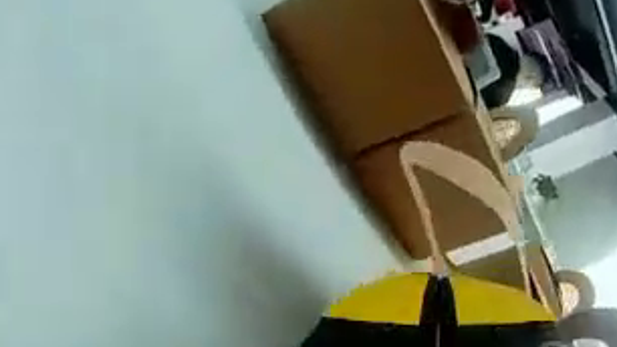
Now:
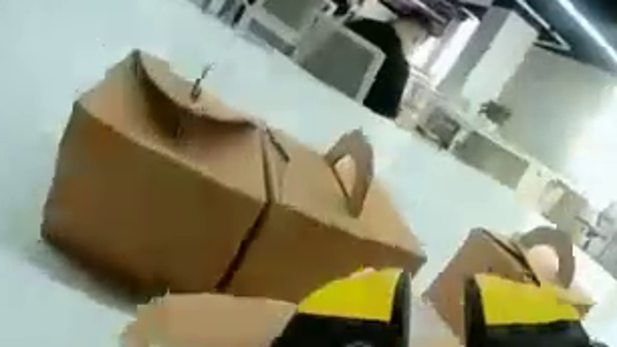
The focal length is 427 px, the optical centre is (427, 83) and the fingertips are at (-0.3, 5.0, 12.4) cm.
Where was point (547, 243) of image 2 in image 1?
[573, 284]
